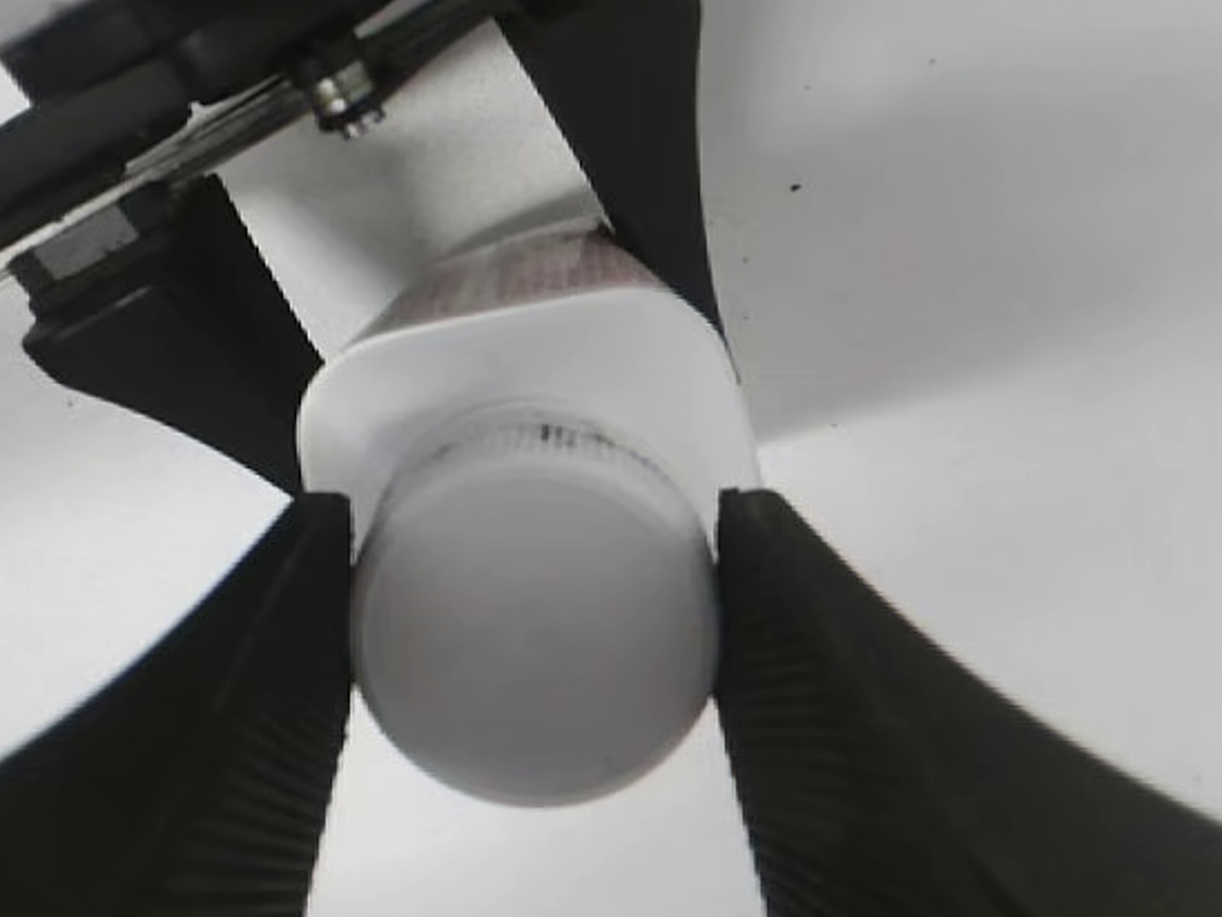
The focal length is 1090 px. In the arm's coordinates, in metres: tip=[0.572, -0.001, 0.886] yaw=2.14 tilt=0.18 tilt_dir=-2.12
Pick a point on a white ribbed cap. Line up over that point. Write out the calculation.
White ribbed cap: pixel (529, 623)
Spot straight below the gripper: (538, 577)
Gap right in the image ≈ 0.000 m
Gap up in the image ≈ 0.006 m (as if seen from straight overhead; perspective puts the point's pixel below the landing spot)
Image right, in the arm's axes = (cos(yaw), sin(yaw)) = (cos(2.14), sin(2.14)) = (-0.539, 0.842)
Image up, in the arm's axes = (-sin(yaw), cos(yaw)) = (-0.842, -0.539)
Move = gap right × image right + gap up × image up = 0.000 × (-0.539, 0.842) + 0.006 × (-0.842, -0.539) = (-0.005, -0.003) m
New position = tip + move = (0.572, -0.001) + (-0.005, -0.003) = (0.567, -0.004) m
Length of the move = √((-0.005)² + (-0.003)²) = 0.006 m
Lined up already (within 0.02 m)? 0.006 < 0.02, so yes
